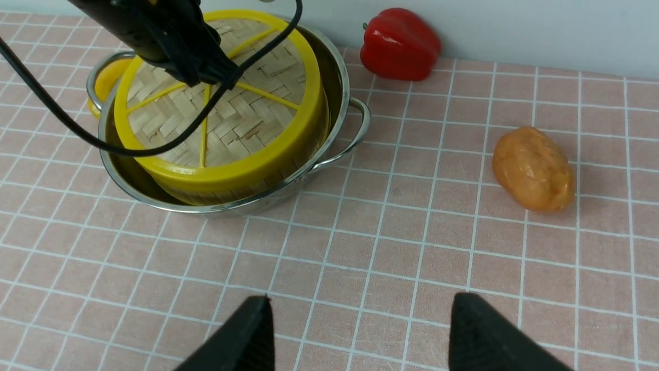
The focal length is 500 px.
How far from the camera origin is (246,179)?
497mm

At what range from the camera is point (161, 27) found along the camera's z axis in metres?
0.367

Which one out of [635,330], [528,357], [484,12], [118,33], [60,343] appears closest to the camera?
[528,357]

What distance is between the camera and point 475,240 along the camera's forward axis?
0.500 m

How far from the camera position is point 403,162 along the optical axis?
56.4 cm

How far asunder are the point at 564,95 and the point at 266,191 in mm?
357

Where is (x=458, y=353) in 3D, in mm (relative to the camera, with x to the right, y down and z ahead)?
(28, 36, 107)

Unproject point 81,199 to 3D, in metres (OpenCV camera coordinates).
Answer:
(-0.295, 0.017, 0.610)

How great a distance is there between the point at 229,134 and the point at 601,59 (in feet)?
1.404

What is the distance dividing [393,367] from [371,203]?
172 millimetres

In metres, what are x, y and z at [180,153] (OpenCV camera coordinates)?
(-0.148, -0.031, 0.508)

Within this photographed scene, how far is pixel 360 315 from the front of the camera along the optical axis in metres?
0.479

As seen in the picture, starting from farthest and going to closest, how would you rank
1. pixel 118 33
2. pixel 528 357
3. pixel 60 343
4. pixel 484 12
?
pixel 484 12, pixel 60 343, pixel 118 33, pixel 528 357

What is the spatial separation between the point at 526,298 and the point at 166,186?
0.372m

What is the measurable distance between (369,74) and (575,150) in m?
0.259

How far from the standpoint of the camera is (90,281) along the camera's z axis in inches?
21.58

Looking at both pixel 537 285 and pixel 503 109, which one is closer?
pixel 537 285

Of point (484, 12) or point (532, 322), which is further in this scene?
point (484, 12)

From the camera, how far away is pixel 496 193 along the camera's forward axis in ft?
1.719

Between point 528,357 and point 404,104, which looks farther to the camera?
point 404,104

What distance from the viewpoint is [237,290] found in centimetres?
51.4

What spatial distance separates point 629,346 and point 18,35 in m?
0.909

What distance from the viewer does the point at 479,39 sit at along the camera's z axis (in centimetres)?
60.7
